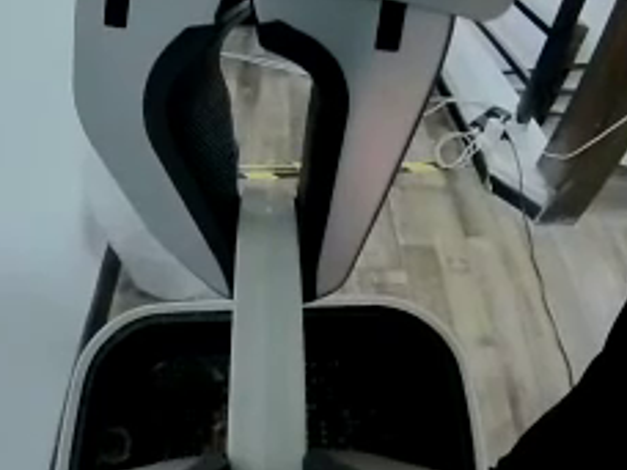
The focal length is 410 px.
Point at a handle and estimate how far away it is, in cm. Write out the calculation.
Pixel: (270, 353)
Endpoints: (226, 450), (303, 450)
Size in the image = 303 − 226 = 77 px
Actual size ≈ 2.1 cm
Depth = focal length × actual size ÷ size in the image = 410 × 2.1 ÷ 77 = 11.2 cm
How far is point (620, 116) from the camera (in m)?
0.866
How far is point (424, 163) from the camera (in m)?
1.311
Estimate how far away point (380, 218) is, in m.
1.183
